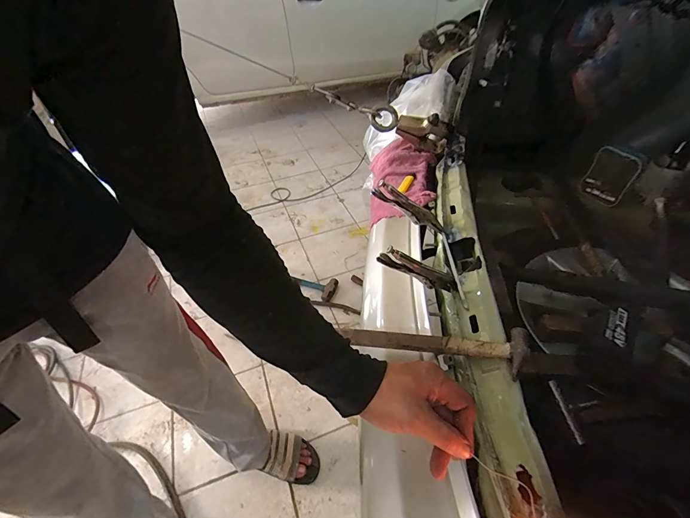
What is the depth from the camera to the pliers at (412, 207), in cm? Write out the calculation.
Edges: (376, 187), (445, 233)
Real size across the view ≈ 14.5 cm
Size in the image = √((445 − 376)² + (233 − 187)²) = 83 px
Focal length ≈ 350 px
Distance from the camera = focal length × real size / size in the image = 350 × 14.5 / 83 = 61.1 cm
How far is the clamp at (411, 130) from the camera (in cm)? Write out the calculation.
Edges: (368, 118), (448, 134)
Real size across the view ≈ 19.9 cm
Size in the image = √((448 − 368)² + (134 − 118)²) = 82 px
Distance from the camera = focal length × real size / size in the image = 350 × 19.9 / 82 = 84.9 cm
